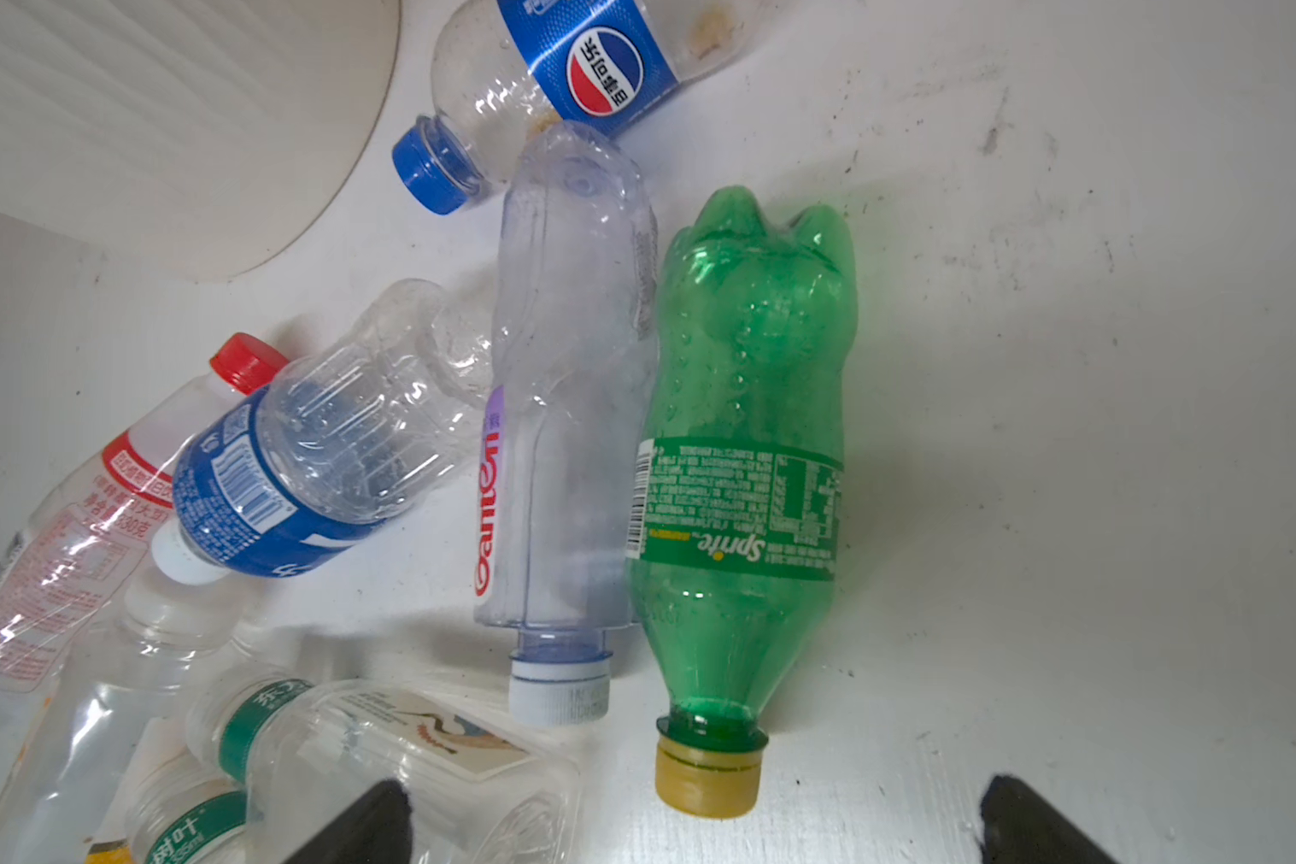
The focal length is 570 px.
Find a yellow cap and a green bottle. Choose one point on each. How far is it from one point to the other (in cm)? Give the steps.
Yellow cap: at (703, 783), depth ≈ 15.2 cm
Green bottle: at (731, 544), depth ≈ 14.2 cm
Difference in the image plane ≈ 6.0 cm
Depth difference = 15.2 - 14.2 = 1.0 cm
Straight-line distance = √(difference in the image plane² + depth difference²) = √(6.0² + 1.0²) = 6.1 cm
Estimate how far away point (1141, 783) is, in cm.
15.6
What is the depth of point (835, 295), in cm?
16.2
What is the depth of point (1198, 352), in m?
0.16
